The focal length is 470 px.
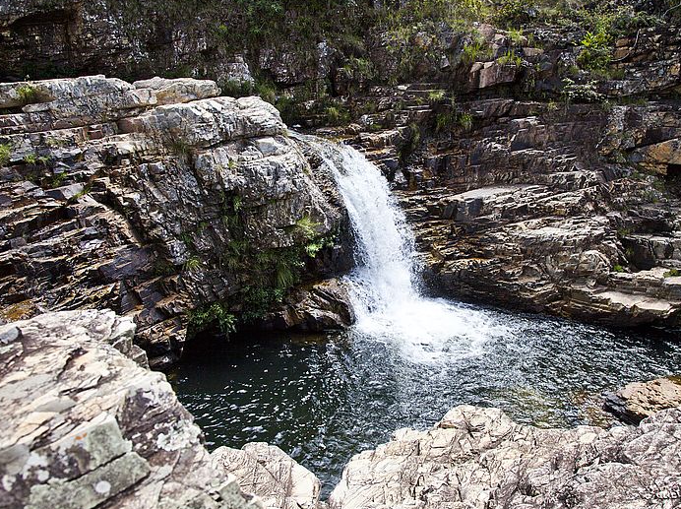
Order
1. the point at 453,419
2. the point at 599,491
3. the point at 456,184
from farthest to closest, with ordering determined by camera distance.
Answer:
the point at 456,184, the point at 453,419, the point at 599,491

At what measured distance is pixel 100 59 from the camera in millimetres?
20450

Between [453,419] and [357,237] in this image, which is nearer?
[453,419]

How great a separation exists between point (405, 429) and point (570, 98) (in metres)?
16.1

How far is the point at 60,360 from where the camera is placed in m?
6.16

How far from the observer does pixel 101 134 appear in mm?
14506

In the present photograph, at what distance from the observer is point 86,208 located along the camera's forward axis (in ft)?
44.3

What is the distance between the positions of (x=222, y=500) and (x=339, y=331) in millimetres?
11375

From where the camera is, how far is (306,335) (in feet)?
53.9

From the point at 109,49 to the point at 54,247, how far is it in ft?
37.0

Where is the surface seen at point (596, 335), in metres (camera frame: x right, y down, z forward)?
(8.87, 2.80, 15.69)

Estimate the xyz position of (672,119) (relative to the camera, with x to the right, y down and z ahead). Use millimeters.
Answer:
(13669, -5528, 18964)

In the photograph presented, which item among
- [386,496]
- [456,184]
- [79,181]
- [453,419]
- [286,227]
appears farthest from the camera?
[456,184]

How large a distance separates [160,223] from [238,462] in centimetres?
779

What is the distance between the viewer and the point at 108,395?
18.2 feet

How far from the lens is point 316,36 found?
21.9m

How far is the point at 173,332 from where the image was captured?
14.7 meters

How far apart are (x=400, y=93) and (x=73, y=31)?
13.6m

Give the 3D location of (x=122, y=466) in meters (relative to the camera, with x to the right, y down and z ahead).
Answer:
(-2.25, 2.20, 4.86)

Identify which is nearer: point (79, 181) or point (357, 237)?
point (79, 181)

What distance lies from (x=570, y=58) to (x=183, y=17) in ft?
55.1

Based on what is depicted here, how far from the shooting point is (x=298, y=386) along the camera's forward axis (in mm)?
13967

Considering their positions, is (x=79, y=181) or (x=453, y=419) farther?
(x=79, y=181)
